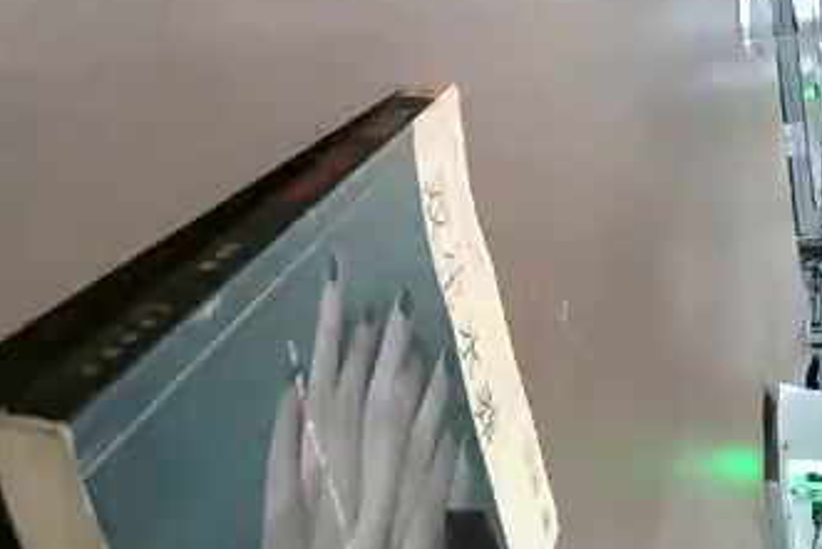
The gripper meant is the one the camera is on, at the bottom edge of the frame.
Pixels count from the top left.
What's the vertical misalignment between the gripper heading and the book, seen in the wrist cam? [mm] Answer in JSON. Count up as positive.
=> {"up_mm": 5}
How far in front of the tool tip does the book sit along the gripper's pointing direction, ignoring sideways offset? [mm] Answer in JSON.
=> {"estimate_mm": 14}
